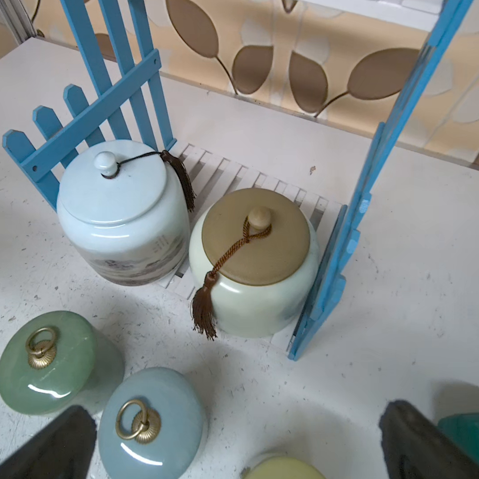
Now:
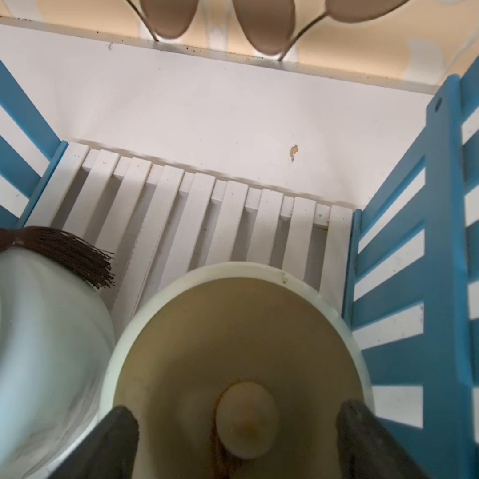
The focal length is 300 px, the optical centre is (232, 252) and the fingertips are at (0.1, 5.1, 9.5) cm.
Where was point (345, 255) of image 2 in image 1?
[331, 227]
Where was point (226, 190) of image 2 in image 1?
[264, 180]
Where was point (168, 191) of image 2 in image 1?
[230, 175]
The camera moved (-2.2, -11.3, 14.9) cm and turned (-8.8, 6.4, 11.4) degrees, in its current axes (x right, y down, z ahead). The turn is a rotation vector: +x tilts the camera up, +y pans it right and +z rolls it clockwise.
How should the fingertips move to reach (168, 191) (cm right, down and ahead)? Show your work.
Match in image 1: (230, 175)
Lens distortion: small, but non-square pixels can throw off triangulation
Depth ≈ 27.0 cm
Right of the camera ≈ -5.7 cm
Down from the camera ≈ -5.2 cm
From the fingertips = (right, down, depth) − fingertips = (-5.7, -5.2, 27.0) − (0.1, 5.1, 9.5) = (-5.8, -10.3, 17.5) cm
Between the fingers? no
